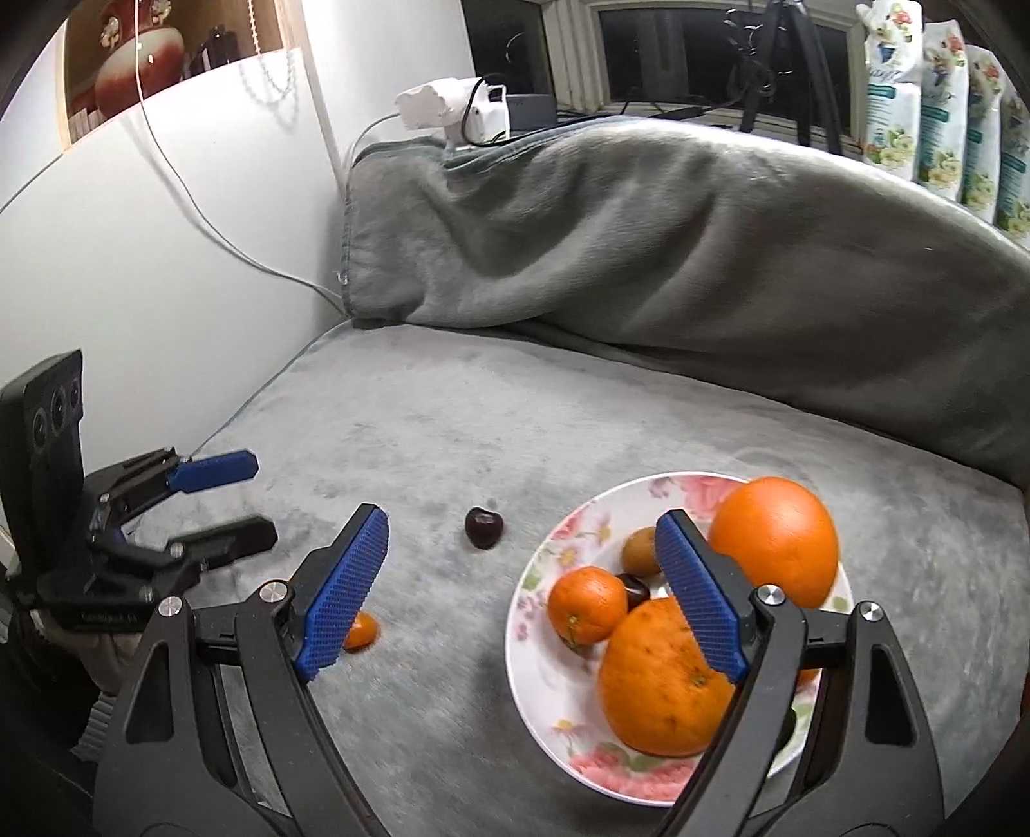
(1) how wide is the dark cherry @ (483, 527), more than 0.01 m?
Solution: yes
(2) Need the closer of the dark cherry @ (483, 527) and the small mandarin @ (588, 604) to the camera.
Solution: the small mandarin
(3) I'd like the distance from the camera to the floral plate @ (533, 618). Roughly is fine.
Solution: 17 cm
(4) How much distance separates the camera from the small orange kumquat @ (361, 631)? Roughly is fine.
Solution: 18 cm
